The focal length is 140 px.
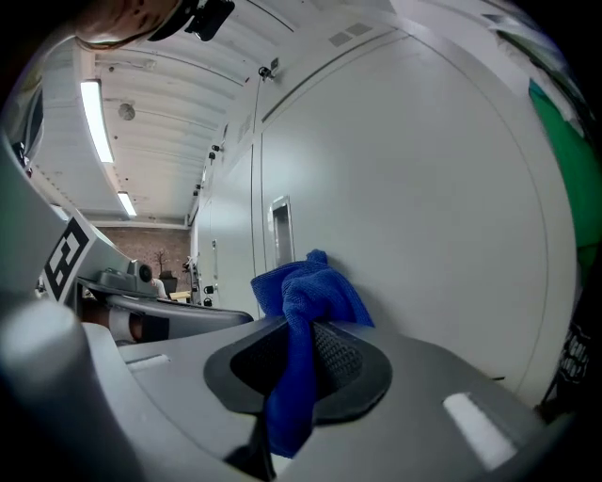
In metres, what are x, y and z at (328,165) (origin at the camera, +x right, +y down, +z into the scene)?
(0.025, -0.072, 0.120)

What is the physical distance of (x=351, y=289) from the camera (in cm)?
10.1

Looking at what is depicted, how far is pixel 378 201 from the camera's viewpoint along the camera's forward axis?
3.61 inches

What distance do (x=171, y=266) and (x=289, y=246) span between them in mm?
4952

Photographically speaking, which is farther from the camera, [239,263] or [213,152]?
[213,152]

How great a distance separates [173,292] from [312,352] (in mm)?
3543

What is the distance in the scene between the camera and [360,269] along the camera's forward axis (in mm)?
100

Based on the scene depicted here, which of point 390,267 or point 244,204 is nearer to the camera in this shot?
point 390,267

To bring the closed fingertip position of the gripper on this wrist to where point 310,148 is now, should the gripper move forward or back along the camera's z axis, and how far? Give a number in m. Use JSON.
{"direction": "forward", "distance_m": 0.028}

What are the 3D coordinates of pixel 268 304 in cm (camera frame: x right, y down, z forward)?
(-3.0, 5.5, 12.0)

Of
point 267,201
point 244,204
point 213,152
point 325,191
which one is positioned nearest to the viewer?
point 325,191

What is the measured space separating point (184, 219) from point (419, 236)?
501.0 cm

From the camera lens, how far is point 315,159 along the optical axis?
0.13m

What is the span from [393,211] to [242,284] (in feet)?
0.79

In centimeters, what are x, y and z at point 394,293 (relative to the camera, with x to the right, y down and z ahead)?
(6.3, 3.4, 8.3)

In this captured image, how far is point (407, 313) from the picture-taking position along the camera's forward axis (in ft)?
0.25

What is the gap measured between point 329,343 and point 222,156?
1.719 ft

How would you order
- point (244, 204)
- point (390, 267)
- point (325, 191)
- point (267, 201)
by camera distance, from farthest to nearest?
point (244, 204) → point (267, 201) → point (325, 191) → point (390, 267)

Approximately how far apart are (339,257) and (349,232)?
0.070 ft

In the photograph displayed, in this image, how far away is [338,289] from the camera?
101 mm

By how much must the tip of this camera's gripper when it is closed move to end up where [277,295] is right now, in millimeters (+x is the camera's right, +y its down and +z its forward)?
(-14, -8, 12)

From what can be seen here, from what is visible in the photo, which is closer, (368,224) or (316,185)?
(368,224)

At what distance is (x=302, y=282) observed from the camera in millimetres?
100

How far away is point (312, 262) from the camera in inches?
4.52

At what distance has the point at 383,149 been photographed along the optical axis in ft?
0.28

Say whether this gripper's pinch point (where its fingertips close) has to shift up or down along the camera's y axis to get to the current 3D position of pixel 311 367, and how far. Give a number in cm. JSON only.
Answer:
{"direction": "down", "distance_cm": 3.9}

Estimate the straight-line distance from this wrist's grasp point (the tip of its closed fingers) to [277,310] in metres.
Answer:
0.02
